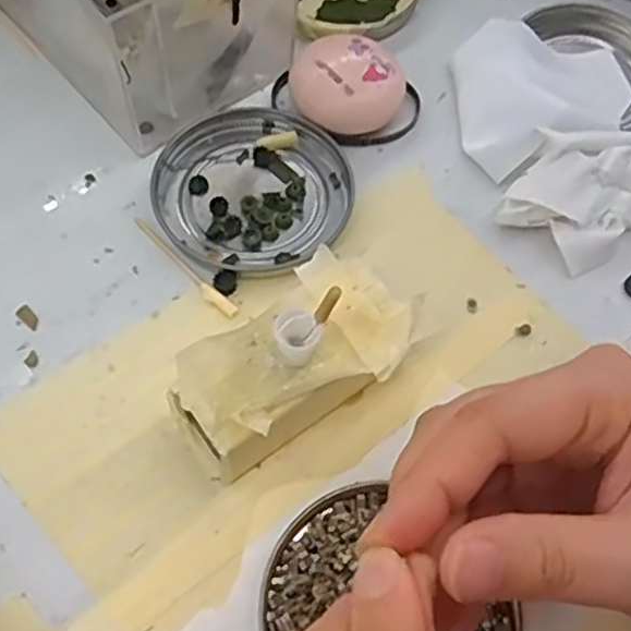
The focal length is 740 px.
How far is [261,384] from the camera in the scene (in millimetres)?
232

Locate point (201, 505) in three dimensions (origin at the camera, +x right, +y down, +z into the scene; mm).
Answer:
(-38, 64, 246)

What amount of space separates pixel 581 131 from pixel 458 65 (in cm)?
6.7

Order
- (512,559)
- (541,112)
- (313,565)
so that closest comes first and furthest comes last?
(512,559) < (313,565) < (541,112)

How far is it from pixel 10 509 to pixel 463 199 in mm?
211

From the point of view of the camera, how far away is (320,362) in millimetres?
238

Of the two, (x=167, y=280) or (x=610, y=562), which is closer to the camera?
(x=610, y=562)

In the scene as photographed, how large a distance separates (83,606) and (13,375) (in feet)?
0.281

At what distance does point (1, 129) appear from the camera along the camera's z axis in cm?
31.9

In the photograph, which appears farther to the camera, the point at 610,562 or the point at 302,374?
the point at 302,374

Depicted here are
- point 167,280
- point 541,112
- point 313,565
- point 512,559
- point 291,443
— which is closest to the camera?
point 512,559

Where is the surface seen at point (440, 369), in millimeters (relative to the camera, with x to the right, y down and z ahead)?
(47, 20, 273)

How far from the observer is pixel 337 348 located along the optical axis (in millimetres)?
240

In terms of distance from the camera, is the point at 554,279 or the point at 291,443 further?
the point at 554,279

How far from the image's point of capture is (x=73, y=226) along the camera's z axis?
0.971 feet

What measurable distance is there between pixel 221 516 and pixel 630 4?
32.3 centimetres

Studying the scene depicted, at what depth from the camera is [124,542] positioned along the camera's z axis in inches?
9.42

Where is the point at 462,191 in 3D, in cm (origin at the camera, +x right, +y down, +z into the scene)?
(6.3, -5.3, 31.4)

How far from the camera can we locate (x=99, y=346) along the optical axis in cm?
27.2

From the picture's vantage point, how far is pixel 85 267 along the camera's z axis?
0.288m

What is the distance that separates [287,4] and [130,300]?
0.146 meters

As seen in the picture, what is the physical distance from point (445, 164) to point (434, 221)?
0.096ft

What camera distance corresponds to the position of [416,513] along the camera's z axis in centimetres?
17.0
